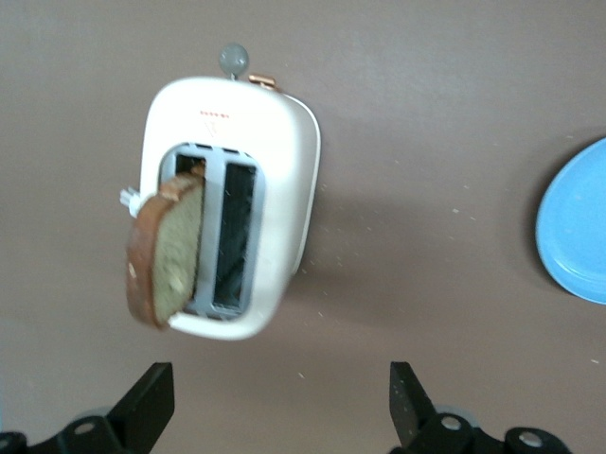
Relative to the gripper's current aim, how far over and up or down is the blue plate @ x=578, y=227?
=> 320 mm to the right and 44 mm up
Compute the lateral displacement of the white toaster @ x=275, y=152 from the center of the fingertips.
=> 13 mm to the left
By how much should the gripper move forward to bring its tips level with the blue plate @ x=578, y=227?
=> approximately 255 mm
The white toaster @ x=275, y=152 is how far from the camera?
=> approximately 275 mm
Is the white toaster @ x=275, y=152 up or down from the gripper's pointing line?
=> up
